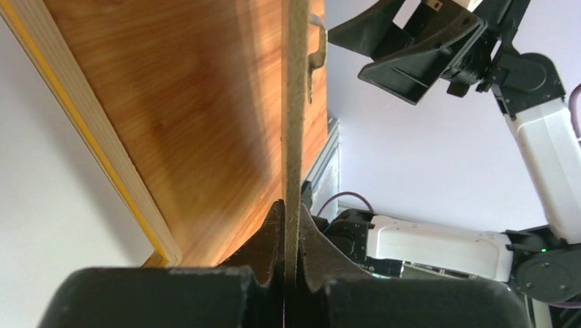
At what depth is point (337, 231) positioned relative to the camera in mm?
509

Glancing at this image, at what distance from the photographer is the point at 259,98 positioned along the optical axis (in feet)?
1.30

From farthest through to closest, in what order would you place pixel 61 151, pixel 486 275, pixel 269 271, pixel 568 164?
1. pixel 486 275
2. pixel 568 164
3. pixel 61 151
4. pixel 269 271

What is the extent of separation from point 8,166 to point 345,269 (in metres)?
0.19

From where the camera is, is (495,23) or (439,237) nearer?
(495,23)

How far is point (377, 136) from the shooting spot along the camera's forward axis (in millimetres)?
755

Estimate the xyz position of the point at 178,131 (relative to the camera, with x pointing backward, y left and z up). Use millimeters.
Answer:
(-280, 99, 29)

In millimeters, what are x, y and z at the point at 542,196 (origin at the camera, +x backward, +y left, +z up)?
(-398, -324, -42)

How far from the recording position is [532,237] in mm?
434

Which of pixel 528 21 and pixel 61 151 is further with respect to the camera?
pixel 528 21

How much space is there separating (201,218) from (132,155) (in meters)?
0.12

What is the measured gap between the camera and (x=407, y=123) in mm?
706

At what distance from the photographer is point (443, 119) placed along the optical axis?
26.28 inches

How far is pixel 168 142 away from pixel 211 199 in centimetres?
9.4

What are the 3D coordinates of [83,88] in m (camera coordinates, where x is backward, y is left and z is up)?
(-0.183, 0.120, 0.044)

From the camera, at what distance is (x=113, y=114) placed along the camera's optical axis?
21.9 cm

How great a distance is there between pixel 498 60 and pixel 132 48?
0.39 meters

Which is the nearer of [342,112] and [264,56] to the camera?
[264,56]

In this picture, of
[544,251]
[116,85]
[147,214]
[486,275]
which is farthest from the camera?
[486,275]

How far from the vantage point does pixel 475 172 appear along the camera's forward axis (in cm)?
71.9

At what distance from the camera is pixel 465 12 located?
30.8 centimetres

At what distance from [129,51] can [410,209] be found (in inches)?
31.68

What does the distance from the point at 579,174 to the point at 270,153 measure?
383 mm
